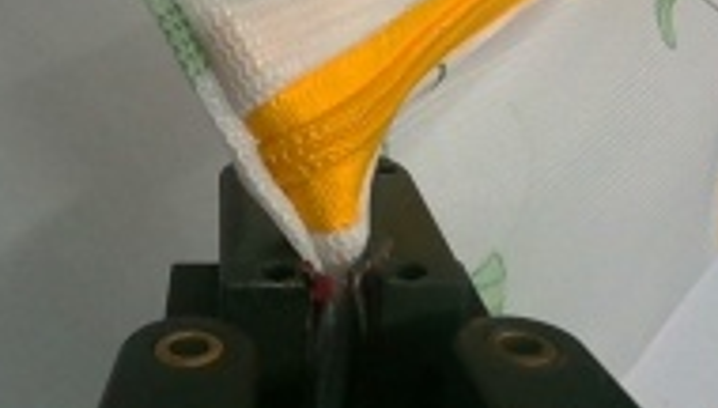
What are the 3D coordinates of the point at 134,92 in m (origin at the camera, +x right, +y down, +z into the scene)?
(-0.039, -0.019, 0.137)

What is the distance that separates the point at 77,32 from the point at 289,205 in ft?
0.218

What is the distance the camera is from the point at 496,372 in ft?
0.232

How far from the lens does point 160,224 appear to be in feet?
0.436

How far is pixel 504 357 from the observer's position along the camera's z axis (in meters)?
0.073

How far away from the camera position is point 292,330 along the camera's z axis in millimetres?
80

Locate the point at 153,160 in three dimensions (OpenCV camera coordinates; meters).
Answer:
(-0.035, -0.007, 0.135)

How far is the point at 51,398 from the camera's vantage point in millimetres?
112

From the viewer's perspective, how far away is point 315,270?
0.086 meters

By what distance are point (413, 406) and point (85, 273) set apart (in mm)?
62

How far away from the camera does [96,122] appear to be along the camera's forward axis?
13.1cm

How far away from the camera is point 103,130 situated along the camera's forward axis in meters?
0.131

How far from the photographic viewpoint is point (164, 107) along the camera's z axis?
0.444 feet

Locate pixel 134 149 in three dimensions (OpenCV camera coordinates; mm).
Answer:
(-38, -9, 134)
